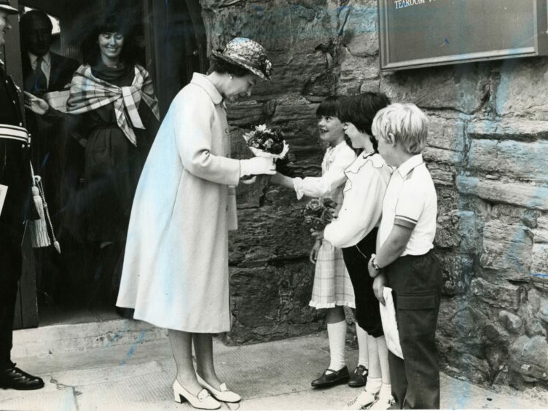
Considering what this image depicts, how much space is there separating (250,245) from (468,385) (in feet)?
5.36

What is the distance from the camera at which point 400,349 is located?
3298mm

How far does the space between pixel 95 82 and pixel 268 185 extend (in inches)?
53.1

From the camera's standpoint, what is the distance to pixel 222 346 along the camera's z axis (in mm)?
5078

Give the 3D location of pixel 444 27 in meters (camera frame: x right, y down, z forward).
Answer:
(0.88, -0.92, 4.03)

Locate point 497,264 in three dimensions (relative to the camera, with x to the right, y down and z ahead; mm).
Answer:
(1124, 295, 3923)

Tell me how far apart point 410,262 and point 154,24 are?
288 cm

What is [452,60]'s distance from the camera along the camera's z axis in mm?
3992

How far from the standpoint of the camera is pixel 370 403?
390 centimetres

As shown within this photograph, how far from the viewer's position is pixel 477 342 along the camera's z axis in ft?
13.5

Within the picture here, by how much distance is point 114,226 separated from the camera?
5389mm

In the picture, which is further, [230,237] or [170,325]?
[230,237]

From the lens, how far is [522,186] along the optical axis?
148 inches

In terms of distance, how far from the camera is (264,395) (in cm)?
416

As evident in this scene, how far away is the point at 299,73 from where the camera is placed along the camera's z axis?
5100 mm

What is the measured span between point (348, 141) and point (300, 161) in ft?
3.09

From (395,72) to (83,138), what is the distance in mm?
2143

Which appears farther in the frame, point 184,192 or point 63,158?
point 63,158

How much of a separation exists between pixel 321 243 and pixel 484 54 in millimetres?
1331

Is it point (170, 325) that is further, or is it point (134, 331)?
point (134, 331)

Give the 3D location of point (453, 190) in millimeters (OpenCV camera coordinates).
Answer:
(963, -80, 4179)

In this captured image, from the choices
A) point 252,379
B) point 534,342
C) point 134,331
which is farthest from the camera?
point 134,331

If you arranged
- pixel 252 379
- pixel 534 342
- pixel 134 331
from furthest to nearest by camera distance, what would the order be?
pixel 134 331, pixel 252 379, pixel 534 342
